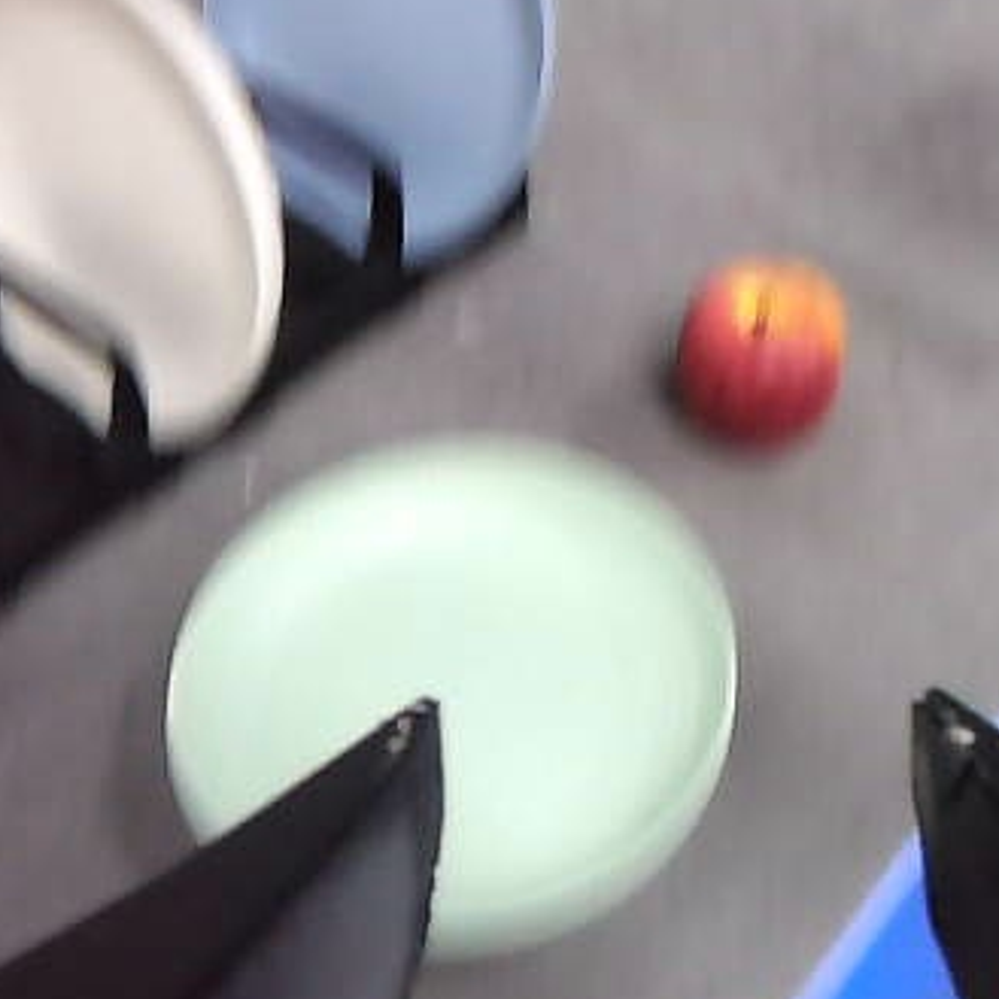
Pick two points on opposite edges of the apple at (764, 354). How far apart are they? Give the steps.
Actual span ≈ 6.9 cm
Opposite edges: (682, 330), (843, 377)
Span in the image = √((843 - 682)² + (377 - 330)²) = 168 px
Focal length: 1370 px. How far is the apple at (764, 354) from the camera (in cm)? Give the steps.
Depth = focal length × actual span / span in the image = 1370 × 6.9 / 168 = 56.3 cm
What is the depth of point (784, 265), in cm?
66.1
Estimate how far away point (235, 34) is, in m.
0.632
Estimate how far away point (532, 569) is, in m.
0.540
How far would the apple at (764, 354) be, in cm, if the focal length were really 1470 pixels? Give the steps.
Depth = focal length × actual span / span in the image = 1470 × 6.9 / 168 = 60.4 cm
